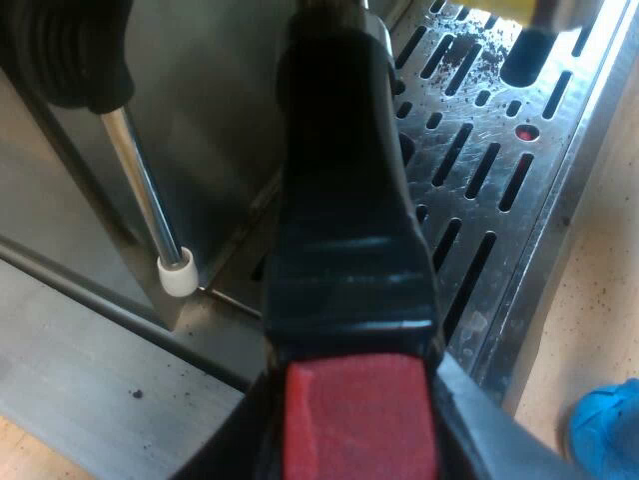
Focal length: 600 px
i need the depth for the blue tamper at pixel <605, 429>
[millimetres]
around 251 mm

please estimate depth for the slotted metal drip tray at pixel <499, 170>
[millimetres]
around 279 mm

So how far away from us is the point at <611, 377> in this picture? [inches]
around 11.1 in

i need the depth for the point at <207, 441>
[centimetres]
around 8.4 cm

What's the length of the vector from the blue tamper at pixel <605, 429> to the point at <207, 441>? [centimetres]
around 21.7 cm

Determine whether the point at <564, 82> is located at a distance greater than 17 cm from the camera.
yes

